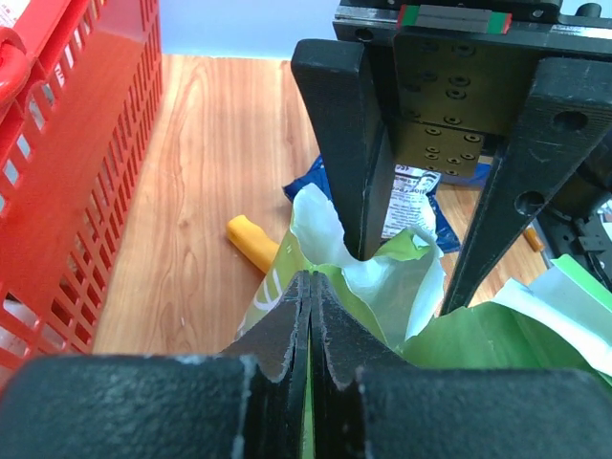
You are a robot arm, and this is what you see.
<question>Say the depth of pixel 50,333. Reply in plain English.</question>
<answer>From the viewpoint of this photo, pixel 50,333 is 0.240 m away.</answer>
<question>Let me know the depth of pixel 244,192. Reply in plain English.</question>
<answer>Seen from the camera, pixel 244,192 lies at a depth of 0.431 m.</answer>
<question>Could you check if pixel 33,199 is closer to the camera than 0.3 m?</question>
<answer>yes</answer>
<question>What's the depth of pixel 259,112 in this frame? Reply in plain English.</question>
<answer>Pixel 259,112 is at a depth of 0.498 m.</answer>
